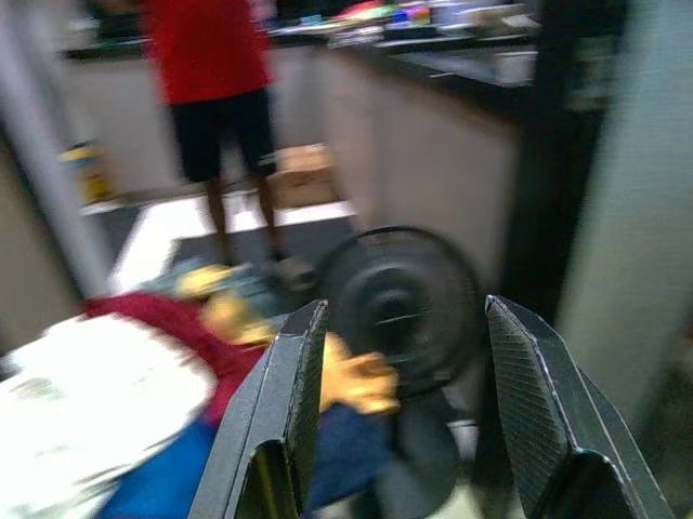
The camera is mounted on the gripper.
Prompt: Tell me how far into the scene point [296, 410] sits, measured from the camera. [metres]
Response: Roughly 0.07 m from the viewpoint.

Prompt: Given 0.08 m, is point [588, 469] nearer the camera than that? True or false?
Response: true

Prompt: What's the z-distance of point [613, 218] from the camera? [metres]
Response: About 0.48 m from the camera.

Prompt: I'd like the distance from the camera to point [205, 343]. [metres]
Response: Approximately 0.39 m.

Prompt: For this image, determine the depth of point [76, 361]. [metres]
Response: Roughly 0.41 m.

